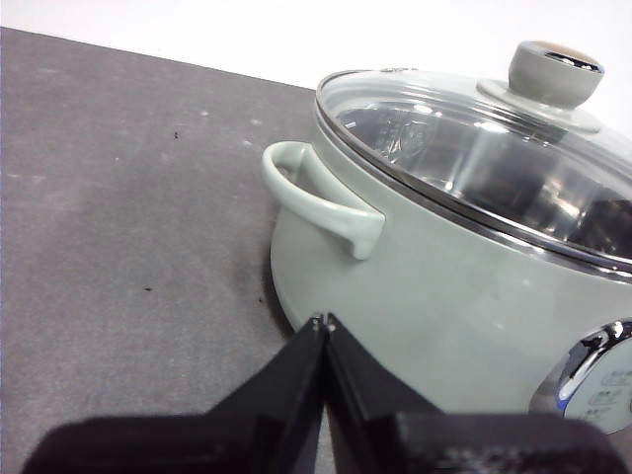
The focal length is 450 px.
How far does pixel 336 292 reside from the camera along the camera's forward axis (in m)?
0.238

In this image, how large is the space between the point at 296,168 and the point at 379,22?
599 mm

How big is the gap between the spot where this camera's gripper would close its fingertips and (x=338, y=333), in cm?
1.8

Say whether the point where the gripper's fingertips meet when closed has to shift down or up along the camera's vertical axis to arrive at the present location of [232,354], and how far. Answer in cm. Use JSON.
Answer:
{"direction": "down", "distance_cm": 4.5}

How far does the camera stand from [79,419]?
0.223 meters

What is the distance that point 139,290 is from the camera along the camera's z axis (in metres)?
0.299

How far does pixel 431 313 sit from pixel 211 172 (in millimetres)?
308

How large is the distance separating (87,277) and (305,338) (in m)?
0.238

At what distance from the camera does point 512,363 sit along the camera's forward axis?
203mm

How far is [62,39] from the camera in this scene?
0.653 meters

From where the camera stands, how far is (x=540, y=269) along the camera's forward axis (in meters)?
0.180

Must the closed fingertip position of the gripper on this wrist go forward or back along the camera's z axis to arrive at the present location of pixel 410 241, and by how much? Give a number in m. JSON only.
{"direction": "forward", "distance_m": 0.066}

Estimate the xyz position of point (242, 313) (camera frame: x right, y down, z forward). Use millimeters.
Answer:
(-55, 52, 305)

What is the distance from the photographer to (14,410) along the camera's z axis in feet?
0.716

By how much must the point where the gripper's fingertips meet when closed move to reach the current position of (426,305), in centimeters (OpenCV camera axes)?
(4.7, 0.4, 7.3)

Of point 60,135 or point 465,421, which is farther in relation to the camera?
point 60,135

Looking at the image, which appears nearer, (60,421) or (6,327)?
(60,421)

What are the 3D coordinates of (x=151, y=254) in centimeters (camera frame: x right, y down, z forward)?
(-12.6, 1.2, 33.0)

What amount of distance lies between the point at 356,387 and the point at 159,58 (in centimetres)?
72.7

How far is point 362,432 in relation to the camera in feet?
0.239

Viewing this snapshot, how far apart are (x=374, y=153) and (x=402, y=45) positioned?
2.114 feet

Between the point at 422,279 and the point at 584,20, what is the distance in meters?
0.819

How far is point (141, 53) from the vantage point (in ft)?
2.285

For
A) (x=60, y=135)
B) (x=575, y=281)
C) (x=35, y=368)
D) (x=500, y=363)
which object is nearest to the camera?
(x=575, y=281)

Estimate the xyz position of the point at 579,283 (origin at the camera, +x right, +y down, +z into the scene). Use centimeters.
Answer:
(10.3, 1.9, 18.2)

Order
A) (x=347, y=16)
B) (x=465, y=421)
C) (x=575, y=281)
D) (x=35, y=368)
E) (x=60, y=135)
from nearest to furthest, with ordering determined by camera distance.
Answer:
(x=465, y=421), (x=575, y=281), (x=35, y=368), (x=60, y=135), (x=347, y=16)

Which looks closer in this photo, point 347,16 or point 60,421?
point 60,421
